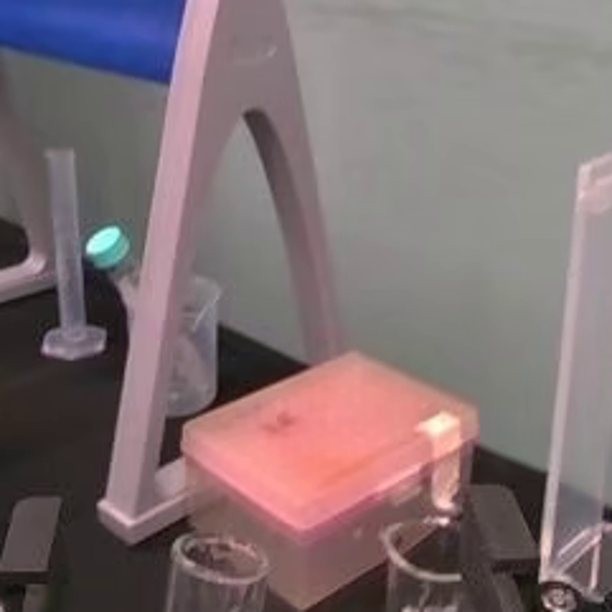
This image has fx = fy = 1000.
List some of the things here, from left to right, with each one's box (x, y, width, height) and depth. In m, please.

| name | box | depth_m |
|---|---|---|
| plastic pipette | [41, 150, 66, 211] | 0.654 |
| teal bottle cap | [84, 226, 48, 46] | 0.535 |
| clear plastic beaker | [168, 274, 53, 142] | 0.569 |

